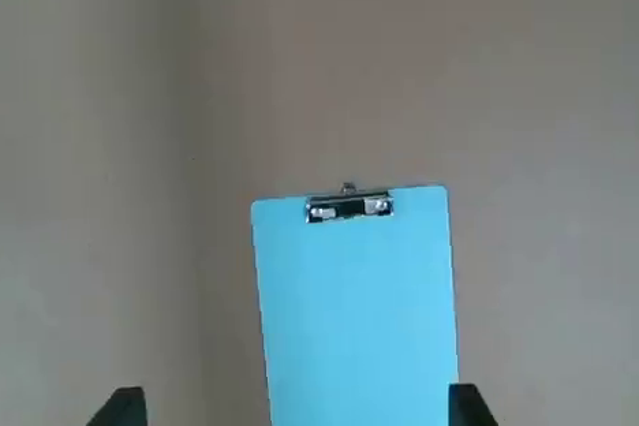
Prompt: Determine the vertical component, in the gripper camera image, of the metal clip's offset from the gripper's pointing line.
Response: Up by 0.5cm

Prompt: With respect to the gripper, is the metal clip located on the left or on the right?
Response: Right

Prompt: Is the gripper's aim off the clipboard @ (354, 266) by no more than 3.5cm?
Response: No

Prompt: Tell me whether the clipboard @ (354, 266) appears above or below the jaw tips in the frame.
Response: Above

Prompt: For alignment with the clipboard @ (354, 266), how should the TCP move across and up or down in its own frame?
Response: Right by 3.4cm and down by 6.8cm

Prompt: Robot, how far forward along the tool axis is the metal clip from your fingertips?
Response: 44.2cm

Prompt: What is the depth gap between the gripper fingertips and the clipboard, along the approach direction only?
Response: 44.3cm

